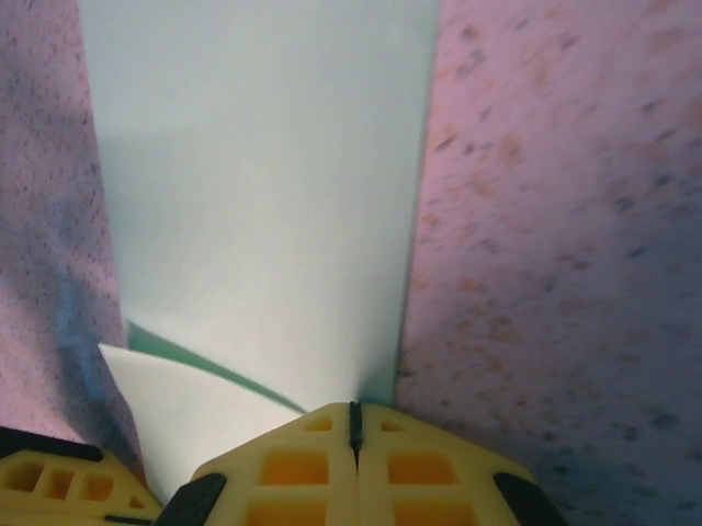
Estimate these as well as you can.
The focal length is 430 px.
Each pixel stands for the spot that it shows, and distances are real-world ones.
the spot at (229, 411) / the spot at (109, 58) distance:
11.3 centimeters
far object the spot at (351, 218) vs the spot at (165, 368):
the spot at (165, 368)
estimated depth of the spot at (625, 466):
6.5 centimeters
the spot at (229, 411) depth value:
12.4 centimeters
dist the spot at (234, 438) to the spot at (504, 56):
11.8 centimeters
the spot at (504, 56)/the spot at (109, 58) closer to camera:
the spot at (504, 56)
